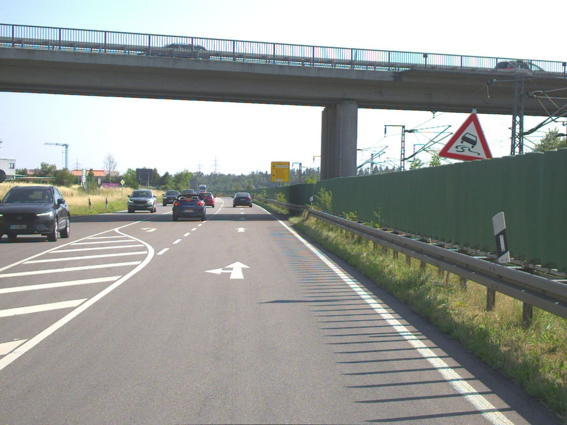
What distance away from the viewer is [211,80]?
2536 inches

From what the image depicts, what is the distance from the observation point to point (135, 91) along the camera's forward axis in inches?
2941

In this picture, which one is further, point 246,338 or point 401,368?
point 246,338

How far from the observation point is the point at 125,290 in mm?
18001

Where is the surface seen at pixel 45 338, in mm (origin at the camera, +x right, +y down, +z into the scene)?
(-2408, 1262, 12261)

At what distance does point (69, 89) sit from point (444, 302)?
5974 centimetres

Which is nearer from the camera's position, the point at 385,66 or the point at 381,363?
the point at 381,363

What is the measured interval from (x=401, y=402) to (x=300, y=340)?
354 centimetres

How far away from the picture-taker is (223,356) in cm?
1115

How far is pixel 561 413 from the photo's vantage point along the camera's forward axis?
8396 mm

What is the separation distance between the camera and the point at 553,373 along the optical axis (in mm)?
9882

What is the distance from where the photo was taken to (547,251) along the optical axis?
1301 centimetres

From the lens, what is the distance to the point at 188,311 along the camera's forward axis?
15.0m

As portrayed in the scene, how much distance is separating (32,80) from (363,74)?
17802 millimetres

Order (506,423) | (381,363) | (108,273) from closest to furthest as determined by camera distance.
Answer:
(506,423)
(381,363)
(108,273)

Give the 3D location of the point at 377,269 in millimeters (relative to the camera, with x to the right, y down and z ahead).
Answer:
(1721, 1041, 22278)

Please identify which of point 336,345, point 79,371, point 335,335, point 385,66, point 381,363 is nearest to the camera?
point 79,371

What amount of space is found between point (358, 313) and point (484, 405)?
6.34 metres

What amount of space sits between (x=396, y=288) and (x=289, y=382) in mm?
9487

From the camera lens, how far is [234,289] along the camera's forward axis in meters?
18.4

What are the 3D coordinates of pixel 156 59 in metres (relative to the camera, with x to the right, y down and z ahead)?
(-6.40, -7.65, 61.06)

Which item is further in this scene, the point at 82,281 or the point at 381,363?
the point at 82,281

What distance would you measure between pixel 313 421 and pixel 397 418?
0.59 m
